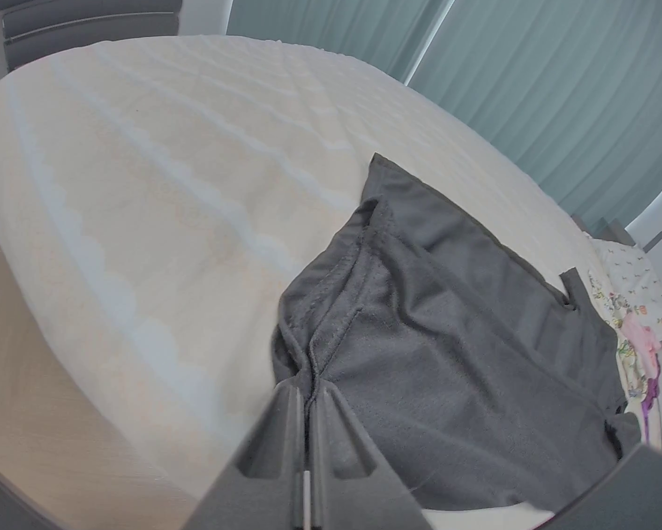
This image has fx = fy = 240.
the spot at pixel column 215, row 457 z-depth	70 millimetres
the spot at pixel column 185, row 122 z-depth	172 millimetres
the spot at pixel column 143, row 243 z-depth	102 millimetres
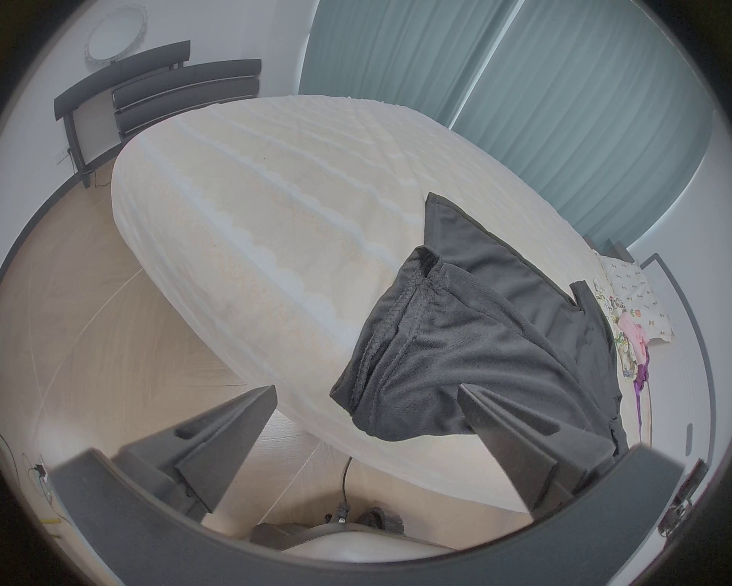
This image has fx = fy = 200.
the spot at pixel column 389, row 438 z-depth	111 millimetres
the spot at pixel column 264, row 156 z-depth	206 millimetres
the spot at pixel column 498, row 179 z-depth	543 millimetres
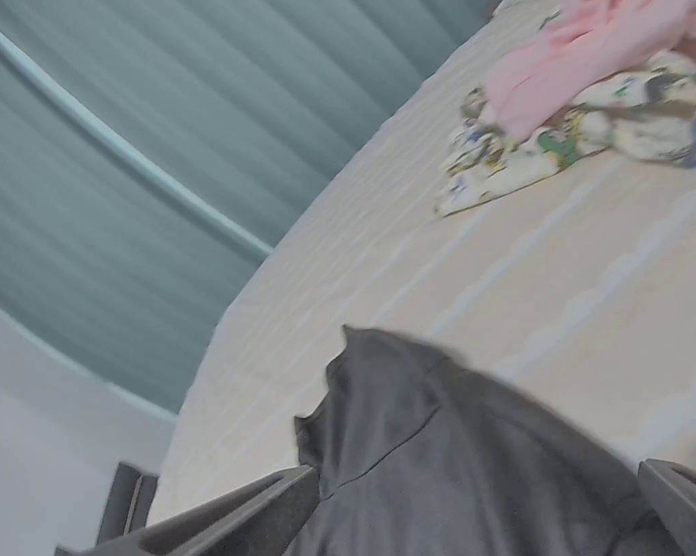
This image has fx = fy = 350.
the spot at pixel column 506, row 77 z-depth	251 millimetres
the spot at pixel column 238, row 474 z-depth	450 millimetres
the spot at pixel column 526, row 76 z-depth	229 millimetres
